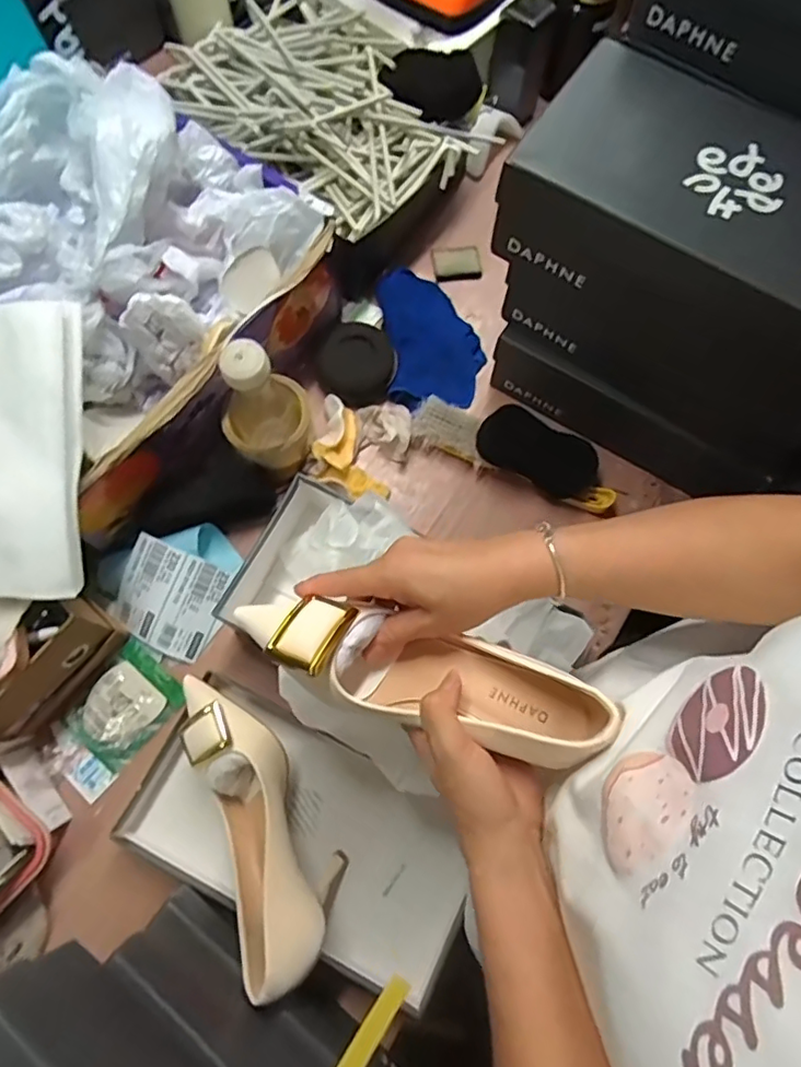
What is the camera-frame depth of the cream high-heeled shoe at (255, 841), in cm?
51.9
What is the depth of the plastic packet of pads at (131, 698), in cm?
59.6
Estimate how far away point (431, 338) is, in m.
0.71
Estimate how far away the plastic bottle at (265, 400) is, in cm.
58.7
